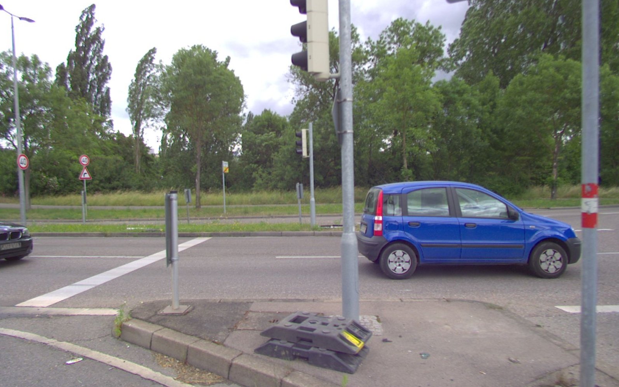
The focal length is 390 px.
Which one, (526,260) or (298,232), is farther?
(298,232)

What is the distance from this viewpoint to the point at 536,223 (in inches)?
248

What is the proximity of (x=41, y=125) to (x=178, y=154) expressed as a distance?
89.1 ft

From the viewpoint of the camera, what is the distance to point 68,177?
38.2 metres

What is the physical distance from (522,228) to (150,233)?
35.3 ft

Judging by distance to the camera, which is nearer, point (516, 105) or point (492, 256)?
point (492, 256)

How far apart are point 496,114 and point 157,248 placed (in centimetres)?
2648

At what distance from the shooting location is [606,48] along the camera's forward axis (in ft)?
7.82

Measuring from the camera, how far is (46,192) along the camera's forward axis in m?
35.6

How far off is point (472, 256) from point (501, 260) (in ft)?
1.53

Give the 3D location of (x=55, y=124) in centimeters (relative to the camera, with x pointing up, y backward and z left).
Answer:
(448, -2478, 1704)

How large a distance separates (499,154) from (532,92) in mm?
9199

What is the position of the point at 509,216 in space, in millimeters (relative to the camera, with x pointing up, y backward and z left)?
(-341, -6323, -3101)

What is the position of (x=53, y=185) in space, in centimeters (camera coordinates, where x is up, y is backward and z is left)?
(72, -3582, 2479)

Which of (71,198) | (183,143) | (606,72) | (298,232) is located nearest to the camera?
(606,72)

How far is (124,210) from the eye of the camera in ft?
81.2

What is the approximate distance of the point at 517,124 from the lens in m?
26.5

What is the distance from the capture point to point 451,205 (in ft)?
23.0

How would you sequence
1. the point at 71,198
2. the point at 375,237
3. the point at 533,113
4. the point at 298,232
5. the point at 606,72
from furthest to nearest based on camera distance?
1. the point at 71,198
2. the point at 533,113
3. the point at 298,232
4. the point at 375,237
5. the point at 606,72

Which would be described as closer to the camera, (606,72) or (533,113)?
(606,72)

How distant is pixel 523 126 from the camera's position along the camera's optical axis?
83.5ft

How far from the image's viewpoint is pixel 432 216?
6204 mm

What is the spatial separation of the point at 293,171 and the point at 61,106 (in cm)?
1810
